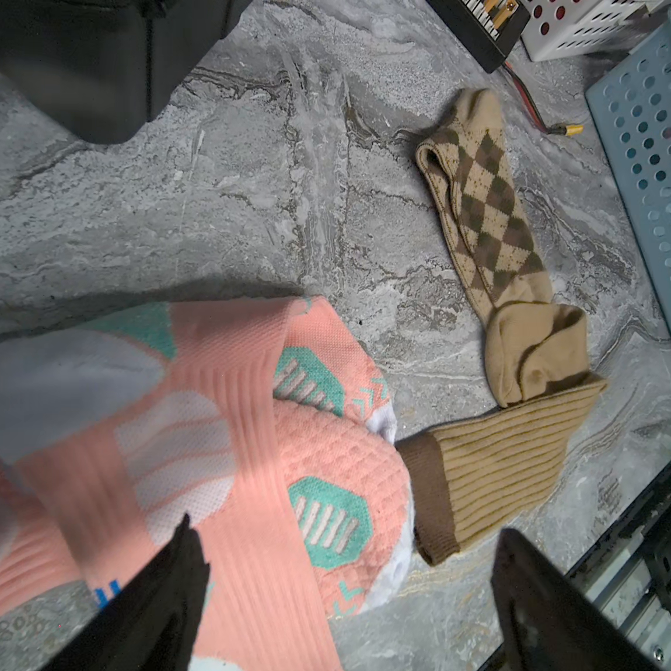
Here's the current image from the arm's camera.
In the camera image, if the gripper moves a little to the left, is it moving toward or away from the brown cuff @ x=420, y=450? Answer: away from
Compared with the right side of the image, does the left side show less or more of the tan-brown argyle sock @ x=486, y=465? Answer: less
